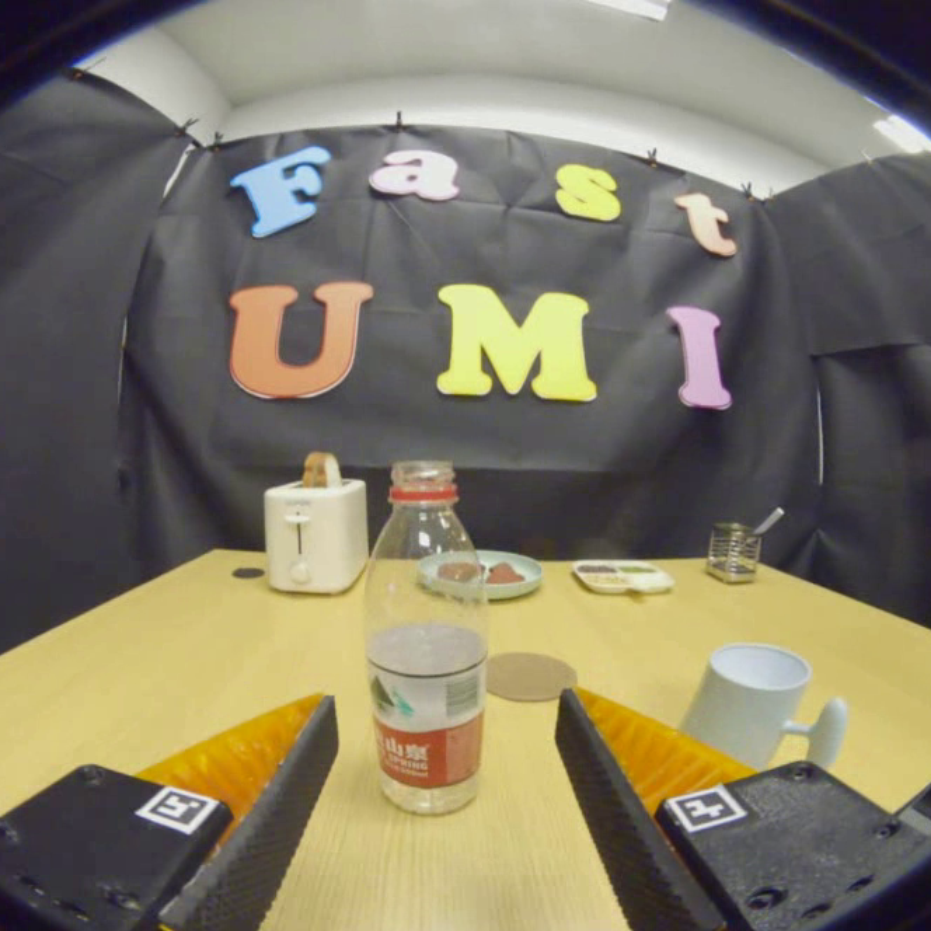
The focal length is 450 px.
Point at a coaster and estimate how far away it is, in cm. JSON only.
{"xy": [527, 677], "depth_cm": 40.4}
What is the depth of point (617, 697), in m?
0.36
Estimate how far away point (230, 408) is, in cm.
86.8
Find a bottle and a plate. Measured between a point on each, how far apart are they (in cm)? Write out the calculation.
Bottle: pixel (428, 579), depth ≈ 19.3 cm
Plate: pixel (509, 590), depth ≈ 64.6 cm
Gap across the image ≈ 14.3 cm
Depth gap = 64.6 − 19.3 = 45.3 cm
Distance = √(gap across the image² + depth gap²) = √(14.3² + 45.3²) = 47.5 cm
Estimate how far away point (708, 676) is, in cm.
22.0
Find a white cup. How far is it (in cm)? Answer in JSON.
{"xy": [752, 689], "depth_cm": 18.8}
